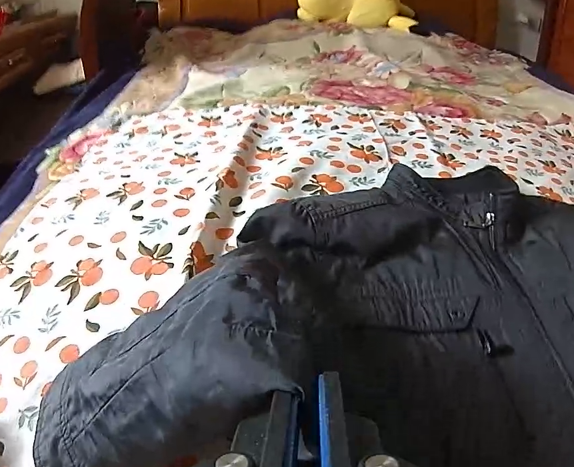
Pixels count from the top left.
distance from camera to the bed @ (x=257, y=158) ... 57.1 cm
